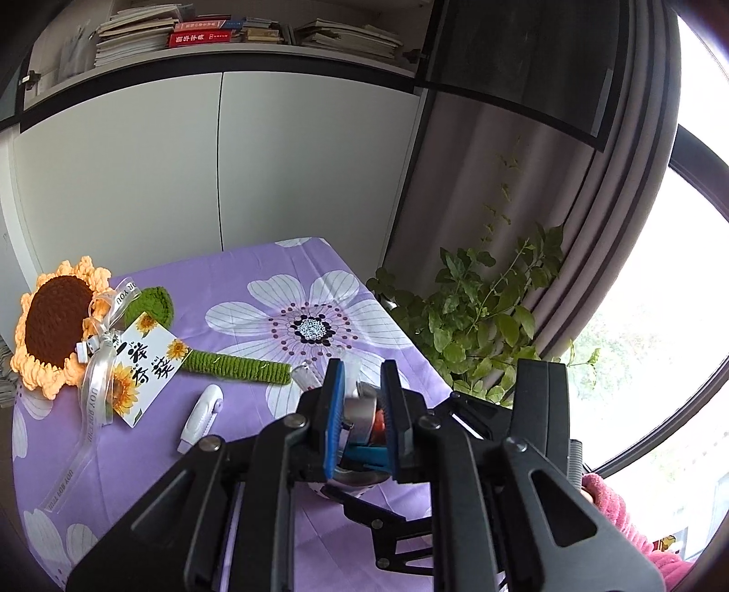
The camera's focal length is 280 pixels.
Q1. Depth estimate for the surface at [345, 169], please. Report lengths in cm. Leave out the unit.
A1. 67

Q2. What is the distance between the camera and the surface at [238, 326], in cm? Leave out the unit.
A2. 31

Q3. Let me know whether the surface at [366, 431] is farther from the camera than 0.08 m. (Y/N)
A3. Y

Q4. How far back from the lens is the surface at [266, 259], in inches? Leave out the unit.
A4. 17

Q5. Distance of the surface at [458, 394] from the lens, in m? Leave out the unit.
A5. 0.20

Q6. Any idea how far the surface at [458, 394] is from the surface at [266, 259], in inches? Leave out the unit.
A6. 14

